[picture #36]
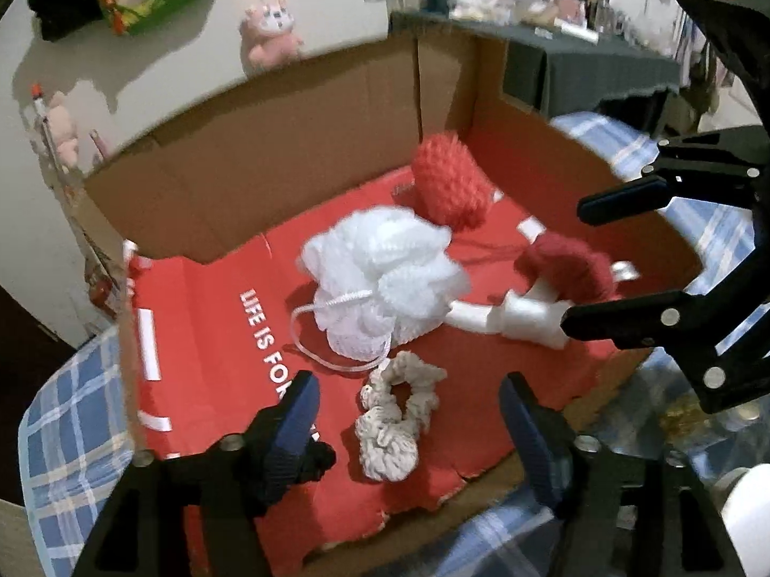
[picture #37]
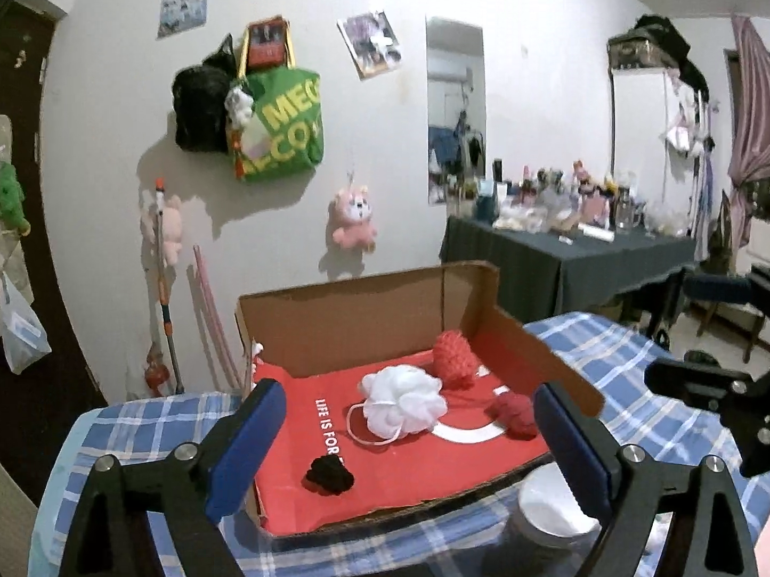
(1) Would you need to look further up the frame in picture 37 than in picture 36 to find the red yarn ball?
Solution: no
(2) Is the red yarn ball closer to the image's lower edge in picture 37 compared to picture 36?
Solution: yes
